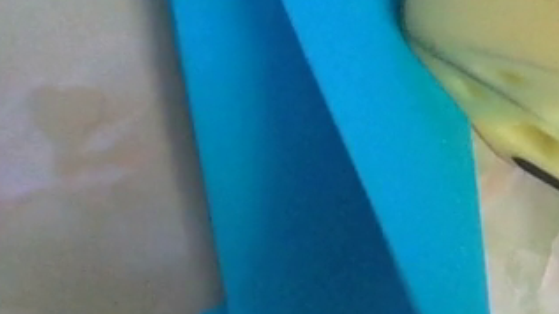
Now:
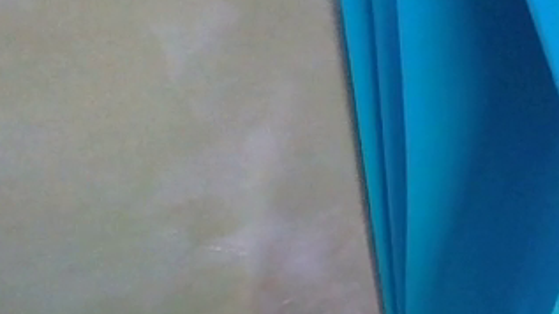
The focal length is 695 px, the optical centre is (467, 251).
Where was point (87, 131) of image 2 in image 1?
out of view
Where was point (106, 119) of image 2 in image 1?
out of view
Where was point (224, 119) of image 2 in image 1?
out of view
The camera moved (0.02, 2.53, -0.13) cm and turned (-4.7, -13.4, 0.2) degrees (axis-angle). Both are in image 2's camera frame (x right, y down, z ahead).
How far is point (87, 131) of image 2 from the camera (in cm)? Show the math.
Same point in image 1: out of view, so can't triangulate
Depth by eye ≈ 6.2 cm
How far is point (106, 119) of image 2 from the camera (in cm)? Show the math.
Same point in image 1: out of view, so can't triangulate
Depth by eye ≈ 6.3 cm
